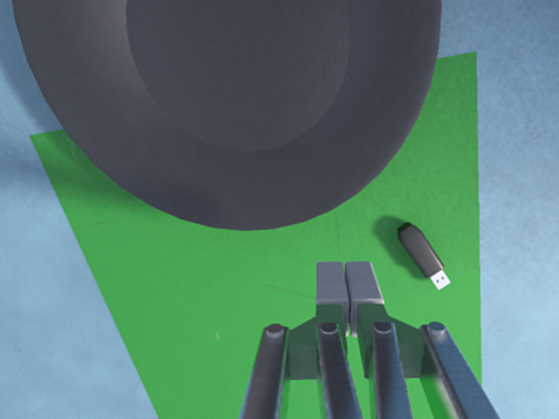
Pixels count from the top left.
claw alignment to the plate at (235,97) - 2.0 in left and 2.7 in up
gap fingertips the plug - 2.8 in
the plate forward distance from tips along the gripper's pointing direction - 2.2 in
